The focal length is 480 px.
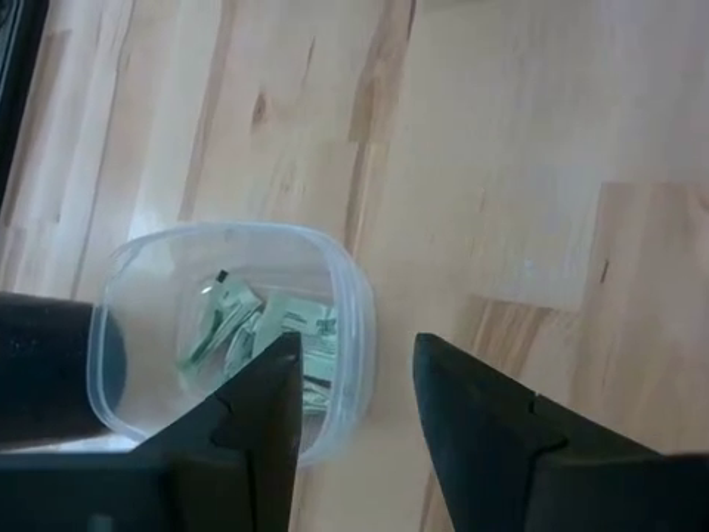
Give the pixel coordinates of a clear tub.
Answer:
(231,348)

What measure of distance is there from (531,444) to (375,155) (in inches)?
7.06

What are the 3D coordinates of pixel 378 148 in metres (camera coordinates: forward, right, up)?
(0.225, 0.011, 0.055)

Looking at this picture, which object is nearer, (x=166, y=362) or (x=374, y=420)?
(x=374, y=420)

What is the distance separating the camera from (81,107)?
35.2 cm

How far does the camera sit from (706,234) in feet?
0.535

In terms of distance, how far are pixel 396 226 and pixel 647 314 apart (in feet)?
0.323

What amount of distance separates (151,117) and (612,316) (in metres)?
0.288

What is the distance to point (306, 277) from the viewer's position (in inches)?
9.10

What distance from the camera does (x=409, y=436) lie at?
19.7cm

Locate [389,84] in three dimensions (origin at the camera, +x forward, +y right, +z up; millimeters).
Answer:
(228, 16, 85)

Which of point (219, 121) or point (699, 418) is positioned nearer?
point (699, 418)

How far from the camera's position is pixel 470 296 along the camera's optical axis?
19.4 centimetres

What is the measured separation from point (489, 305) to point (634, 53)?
0.344 feet

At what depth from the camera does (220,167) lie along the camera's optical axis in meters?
0.271

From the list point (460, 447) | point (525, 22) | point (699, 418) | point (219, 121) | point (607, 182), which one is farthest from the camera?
point (219, 121)

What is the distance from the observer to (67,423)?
0.840ft

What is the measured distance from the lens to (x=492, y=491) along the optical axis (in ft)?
0.233
